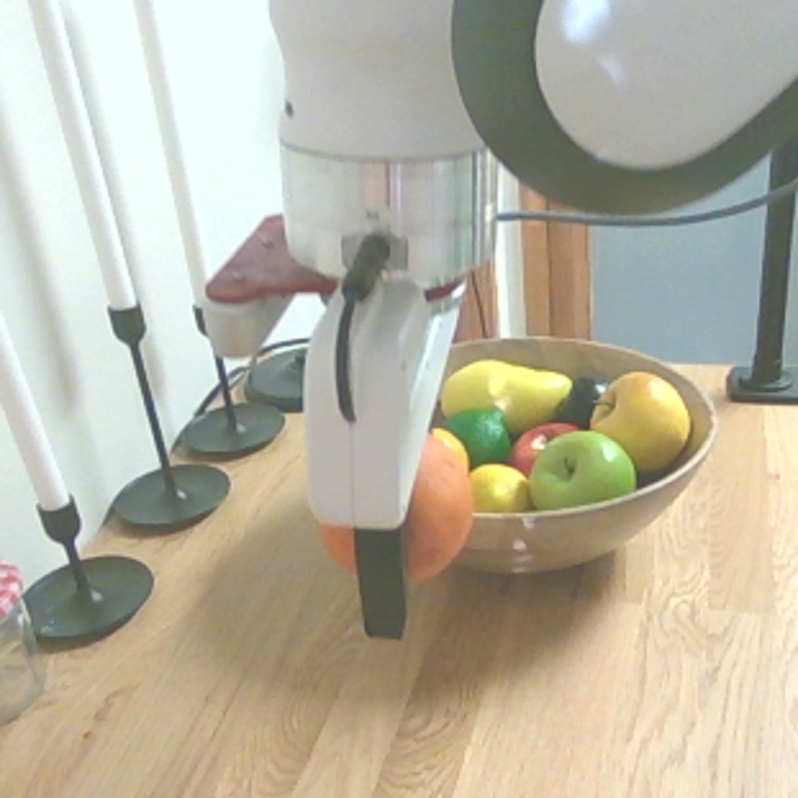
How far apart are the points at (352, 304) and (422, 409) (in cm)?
8.2
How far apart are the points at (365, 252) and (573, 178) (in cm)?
10.0
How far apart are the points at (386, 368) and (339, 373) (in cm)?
1.7
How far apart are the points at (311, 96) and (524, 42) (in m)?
0.124
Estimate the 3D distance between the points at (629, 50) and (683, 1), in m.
0.017
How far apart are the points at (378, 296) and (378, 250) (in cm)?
1.7
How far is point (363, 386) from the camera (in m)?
0.350
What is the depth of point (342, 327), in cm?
33.3
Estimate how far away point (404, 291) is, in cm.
38.1
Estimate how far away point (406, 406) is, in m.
0.365
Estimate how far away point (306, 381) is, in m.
0.352
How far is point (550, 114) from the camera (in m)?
0.272
